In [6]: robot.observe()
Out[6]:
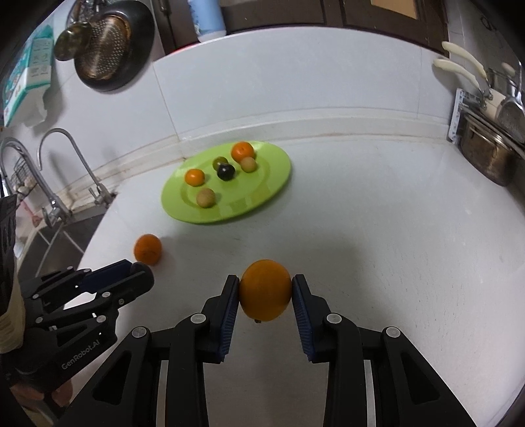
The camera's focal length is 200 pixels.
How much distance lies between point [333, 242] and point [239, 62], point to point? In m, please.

0.352

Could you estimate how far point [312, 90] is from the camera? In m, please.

0.328

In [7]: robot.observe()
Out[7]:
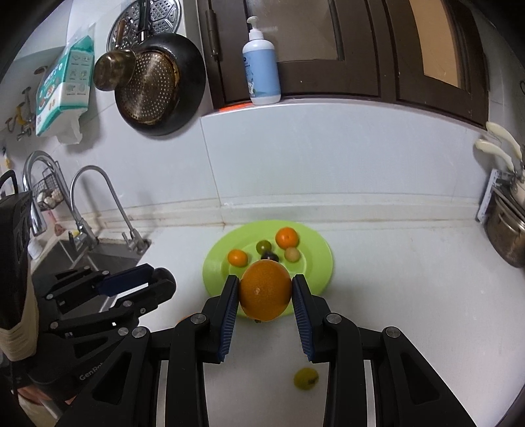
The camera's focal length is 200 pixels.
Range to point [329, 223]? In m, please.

0.417

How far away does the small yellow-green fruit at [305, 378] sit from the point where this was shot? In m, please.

0.168

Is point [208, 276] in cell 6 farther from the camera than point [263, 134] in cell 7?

nope

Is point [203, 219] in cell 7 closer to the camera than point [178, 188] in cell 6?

nope

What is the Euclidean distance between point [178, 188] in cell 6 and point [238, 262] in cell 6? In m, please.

0.187

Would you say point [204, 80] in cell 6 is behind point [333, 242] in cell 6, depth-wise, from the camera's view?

yep

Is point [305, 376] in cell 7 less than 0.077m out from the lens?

nope

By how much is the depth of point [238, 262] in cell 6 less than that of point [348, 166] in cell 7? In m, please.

0.138

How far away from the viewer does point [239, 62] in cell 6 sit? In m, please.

0.283

